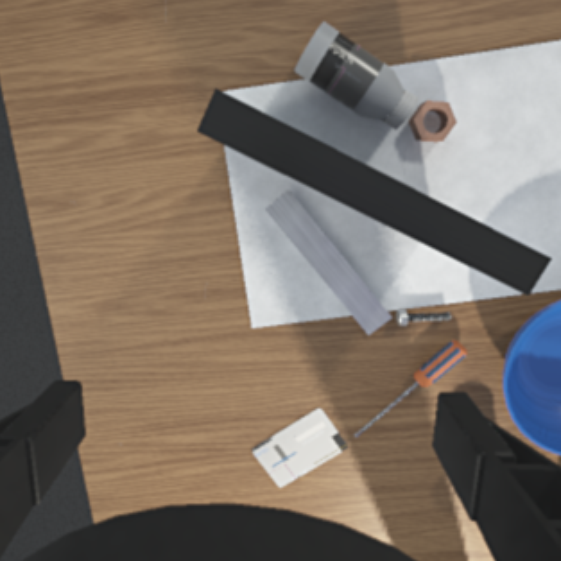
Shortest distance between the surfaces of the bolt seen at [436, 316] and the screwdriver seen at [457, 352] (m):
0.021 m
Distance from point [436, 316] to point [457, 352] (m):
0.039 m
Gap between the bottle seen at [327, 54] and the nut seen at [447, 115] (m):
0.008 m
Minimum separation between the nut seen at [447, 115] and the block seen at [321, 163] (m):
0.055 m
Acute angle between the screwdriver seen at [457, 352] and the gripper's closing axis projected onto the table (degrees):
46°
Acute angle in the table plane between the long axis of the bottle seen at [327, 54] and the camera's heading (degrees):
55°
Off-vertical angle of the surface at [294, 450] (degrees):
90°
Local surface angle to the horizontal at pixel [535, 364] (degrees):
2°
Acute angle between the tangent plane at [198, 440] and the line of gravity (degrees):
90°
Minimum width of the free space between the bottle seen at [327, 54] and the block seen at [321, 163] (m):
0.048 m
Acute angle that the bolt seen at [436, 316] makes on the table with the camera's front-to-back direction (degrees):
89°
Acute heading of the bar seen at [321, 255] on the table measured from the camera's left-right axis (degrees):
51°
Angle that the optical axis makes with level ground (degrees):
76°
